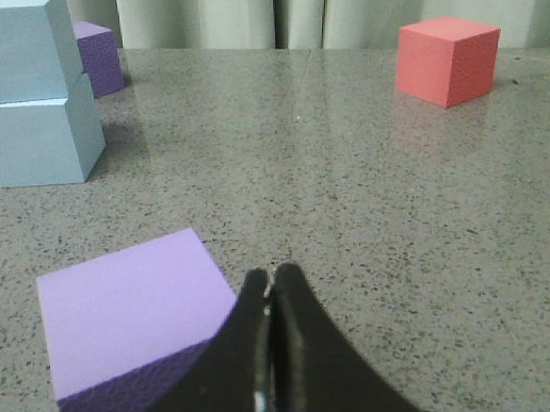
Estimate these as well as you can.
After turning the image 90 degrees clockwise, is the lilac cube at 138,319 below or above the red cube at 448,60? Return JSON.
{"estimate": "above"}
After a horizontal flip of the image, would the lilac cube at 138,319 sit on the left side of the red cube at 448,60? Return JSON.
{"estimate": "no"}
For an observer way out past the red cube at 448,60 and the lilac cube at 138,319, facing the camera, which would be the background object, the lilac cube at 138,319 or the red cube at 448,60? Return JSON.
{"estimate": "the lilac cube"}
